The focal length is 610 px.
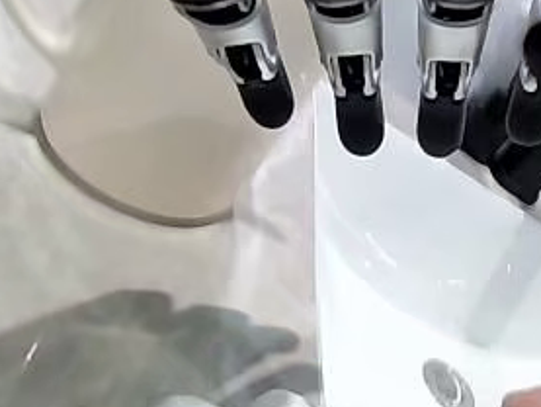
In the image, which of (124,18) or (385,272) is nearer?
(124,18)

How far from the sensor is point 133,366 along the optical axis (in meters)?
0.21

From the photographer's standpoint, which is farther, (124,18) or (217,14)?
(124,18)

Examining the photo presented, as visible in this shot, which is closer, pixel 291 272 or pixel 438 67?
pixel 438 67

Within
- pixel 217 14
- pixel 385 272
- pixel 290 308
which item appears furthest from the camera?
pixel 385 272

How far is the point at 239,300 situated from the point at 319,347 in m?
0.04

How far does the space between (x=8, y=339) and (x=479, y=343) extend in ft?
1.45

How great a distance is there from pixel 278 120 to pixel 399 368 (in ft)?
1.13

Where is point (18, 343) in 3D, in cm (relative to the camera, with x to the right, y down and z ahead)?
(-7.4, 4.3, 20.4)

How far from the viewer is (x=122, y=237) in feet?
0.80

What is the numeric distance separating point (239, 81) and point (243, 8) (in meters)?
0.03

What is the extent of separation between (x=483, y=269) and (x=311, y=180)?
0.26 meters

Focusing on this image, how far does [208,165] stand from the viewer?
0.27 metres

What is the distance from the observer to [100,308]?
21.9 cm

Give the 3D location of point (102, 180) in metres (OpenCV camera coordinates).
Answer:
(-0.062, -0.008, 0.255)

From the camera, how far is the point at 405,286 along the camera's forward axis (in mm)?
517

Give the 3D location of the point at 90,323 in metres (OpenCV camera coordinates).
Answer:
(-0.056, 0.039, 0.215)

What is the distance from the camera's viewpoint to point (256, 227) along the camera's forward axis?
0.920 ft

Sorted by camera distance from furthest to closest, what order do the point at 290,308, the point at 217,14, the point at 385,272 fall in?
the point at 385,272, the point at 290,308, the point at 217,14

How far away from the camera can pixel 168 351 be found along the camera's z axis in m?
0.22

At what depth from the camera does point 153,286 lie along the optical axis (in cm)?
23.2

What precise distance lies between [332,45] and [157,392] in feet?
0.41

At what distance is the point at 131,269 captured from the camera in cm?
23.4
